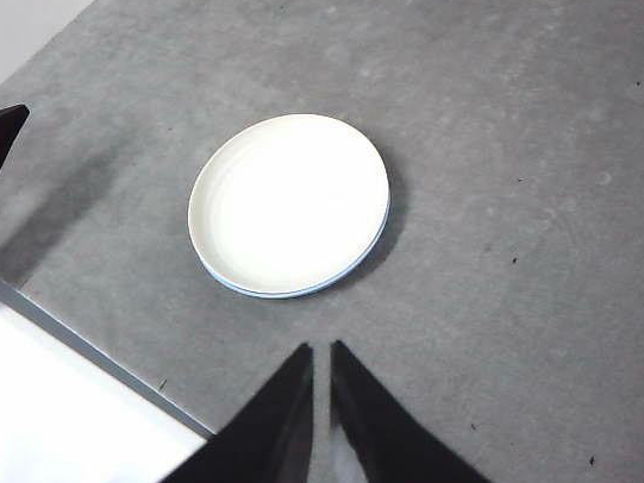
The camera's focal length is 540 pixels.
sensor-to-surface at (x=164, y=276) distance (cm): 54.8
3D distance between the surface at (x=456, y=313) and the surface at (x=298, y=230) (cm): 17.0
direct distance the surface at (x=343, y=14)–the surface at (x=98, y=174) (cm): 37.2
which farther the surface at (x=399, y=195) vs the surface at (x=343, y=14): surface at (x=343, y=14)
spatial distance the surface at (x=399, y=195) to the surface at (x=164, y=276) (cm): 25.2
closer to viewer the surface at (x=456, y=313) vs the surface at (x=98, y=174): surface at (x=456, y=313)
